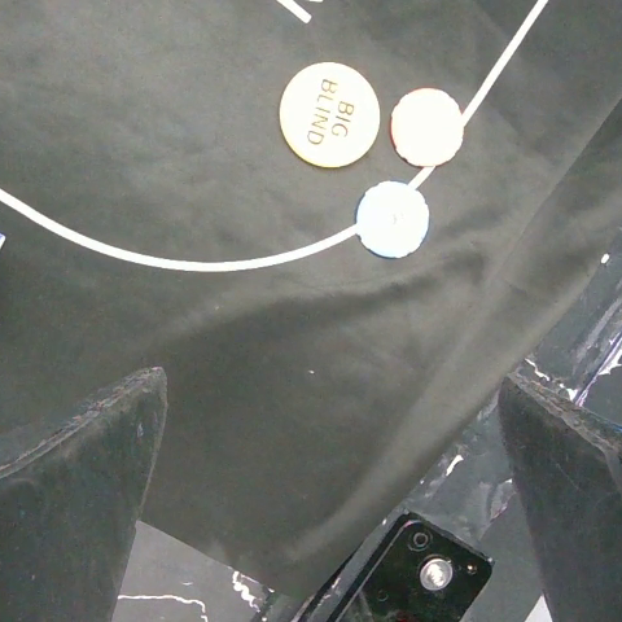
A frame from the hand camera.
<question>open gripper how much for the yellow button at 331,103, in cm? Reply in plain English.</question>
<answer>The width of the yellow button at 331,103 is 5.0 centimeters.</answer>
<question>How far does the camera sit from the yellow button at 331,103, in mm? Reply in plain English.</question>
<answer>The distance between the lens and the yellow button at 331,103 is 280 millimeters.</answer>
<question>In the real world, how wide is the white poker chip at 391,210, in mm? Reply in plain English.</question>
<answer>Width-wise, the white poker chip at 391,210 comes in at 39 millimeters.</answer>
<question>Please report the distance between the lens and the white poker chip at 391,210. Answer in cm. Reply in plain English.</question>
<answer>From where the picture was taken, the white poker chip at 391,210 is about 29.6 centimeters away.</answer>
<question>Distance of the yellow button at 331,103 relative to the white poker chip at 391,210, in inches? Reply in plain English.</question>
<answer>Measured in 3D, the distance from the white poker chip at 391,210 to the yellow button at 331,103 is 2.5 inches.</answer>
